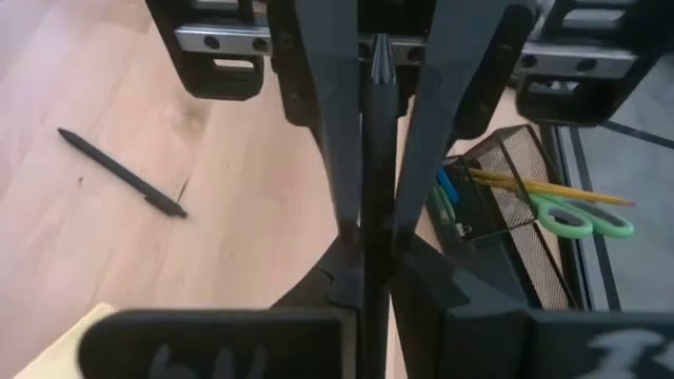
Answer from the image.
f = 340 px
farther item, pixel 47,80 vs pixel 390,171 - pixel 47,80
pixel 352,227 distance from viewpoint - 0.089 m
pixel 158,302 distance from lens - 0.299 m
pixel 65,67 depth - 0.349 m
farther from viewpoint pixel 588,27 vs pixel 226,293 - pixel 226,293
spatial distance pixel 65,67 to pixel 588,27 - 0.436 m
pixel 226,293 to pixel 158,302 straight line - 0.057 m
